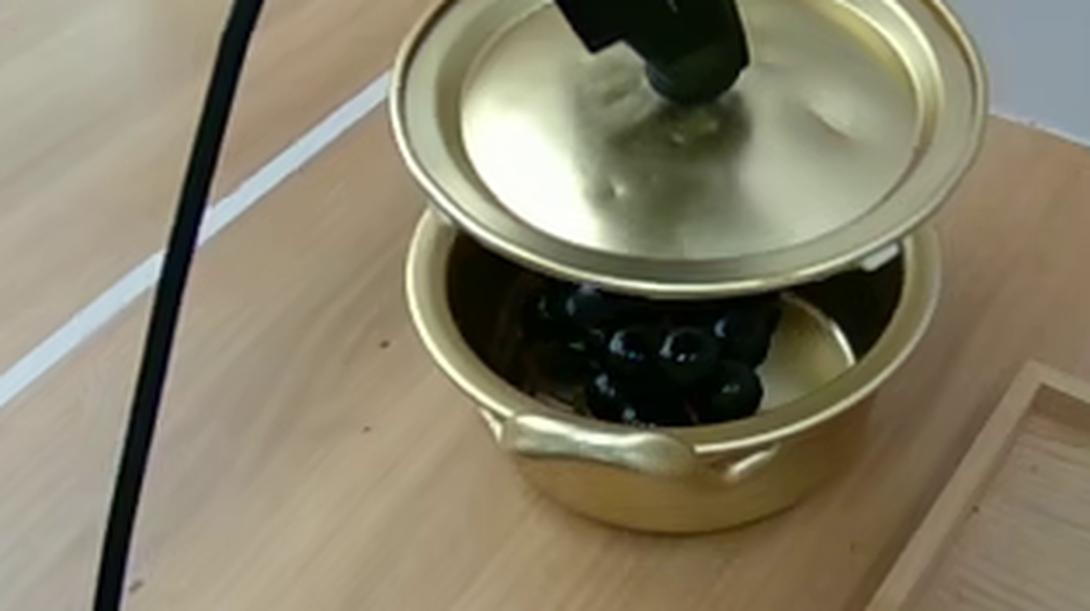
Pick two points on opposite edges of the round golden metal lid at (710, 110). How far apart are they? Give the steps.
Actual size: about 16.4 cm
Opposite edges: (419, 175), (972, 53)
Apparent size = sqrt((972 - 419)^2 + (175 - 53)^2) = 566 px
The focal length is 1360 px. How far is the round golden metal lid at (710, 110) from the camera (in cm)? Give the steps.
Depth = focal length * actual size / apparent size = 1360 * 16.4 / 566 = 39.4 cm
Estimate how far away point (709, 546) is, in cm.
43.3
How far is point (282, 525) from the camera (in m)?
0.440
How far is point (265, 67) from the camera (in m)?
0.613
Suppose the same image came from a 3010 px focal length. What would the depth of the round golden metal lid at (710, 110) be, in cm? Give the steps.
Depth = focal length * actual size / apparent size = 3010 * 16.4 / 566 = 87.2 cm
